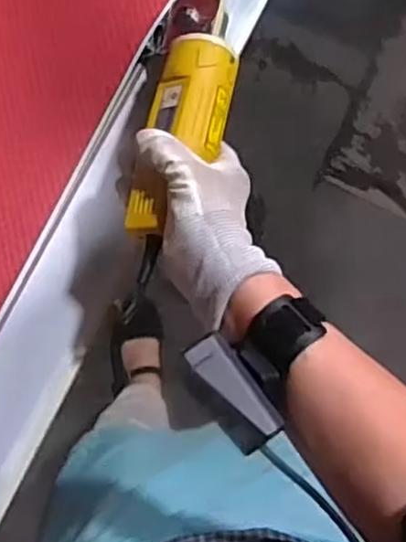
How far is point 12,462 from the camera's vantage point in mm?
602

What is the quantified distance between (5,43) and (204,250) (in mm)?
285

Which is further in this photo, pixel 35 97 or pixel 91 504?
pixel 91 504

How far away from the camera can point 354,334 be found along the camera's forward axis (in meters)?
1.559

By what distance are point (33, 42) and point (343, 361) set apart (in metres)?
0.379

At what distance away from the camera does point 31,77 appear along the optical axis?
57.5cm

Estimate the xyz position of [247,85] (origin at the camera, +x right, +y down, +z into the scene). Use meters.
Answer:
(0.093, -0.388, 1.395)

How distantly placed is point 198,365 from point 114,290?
8.34 inches

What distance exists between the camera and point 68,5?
1.904 ft

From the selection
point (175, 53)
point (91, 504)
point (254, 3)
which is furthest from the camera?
point (91, 504)

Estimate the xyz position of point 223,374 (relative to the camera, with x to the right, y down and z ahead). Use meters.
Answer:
(0.011, 0.060, 0.420)

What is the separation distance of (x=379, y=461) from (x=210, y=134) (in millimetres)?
254

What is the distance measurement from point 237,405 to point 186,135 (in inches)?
8.03

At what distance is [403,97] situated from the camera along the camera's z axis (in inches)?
58.47

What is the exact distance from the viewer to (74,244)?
594 mm

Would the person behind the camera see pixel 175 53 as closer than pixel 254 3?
Yes

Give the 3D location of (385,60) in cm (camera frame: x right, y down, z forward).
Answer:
(39.2, -45.5, 145.8)

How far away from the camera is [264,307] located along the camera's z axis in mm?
440

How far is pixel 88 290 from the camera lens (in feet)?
1.979

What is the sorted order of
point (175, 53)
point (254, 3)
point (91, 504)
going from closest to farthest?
point (175, 53), point (254, 3), point (91, 504)

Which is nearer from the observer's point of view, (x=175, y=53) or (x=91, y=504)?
(x=175, y=53)

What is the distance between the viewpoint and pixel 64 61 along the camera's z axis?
0.576 m

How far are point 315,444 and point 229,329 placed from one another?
8.6 cm
